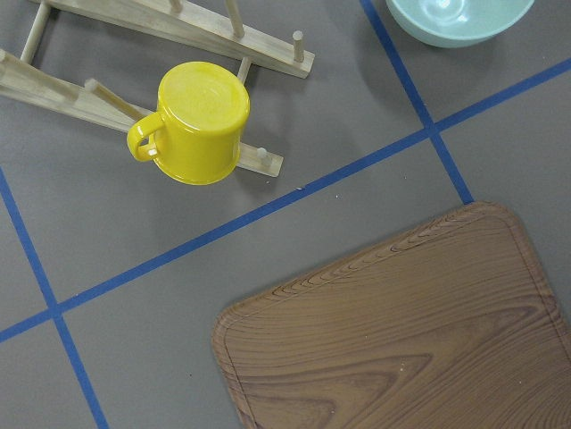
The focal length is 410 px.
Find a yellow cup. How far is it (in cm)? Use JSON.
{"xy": [193, 131], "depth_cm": 28.7}
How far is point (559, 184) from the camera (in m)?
0.384
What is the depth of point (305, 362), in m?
0.372
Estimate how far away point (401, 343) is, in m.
0.368
